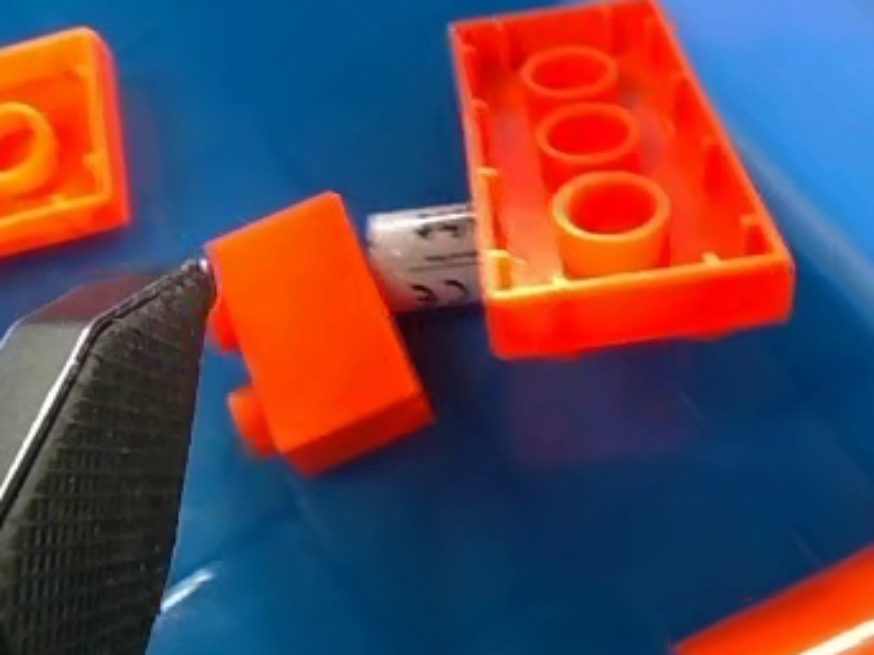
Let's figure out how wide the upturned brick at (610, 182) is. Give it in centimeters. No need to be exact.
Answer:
3 cm
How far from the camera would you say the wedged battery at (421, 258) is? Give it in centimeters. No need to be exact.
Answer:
14 cm
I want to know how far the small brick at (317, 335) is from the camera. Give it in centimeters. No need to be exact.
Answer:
13 cm
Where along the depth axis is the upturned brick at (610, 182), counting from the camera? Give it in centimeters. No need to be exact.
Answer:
12 cm
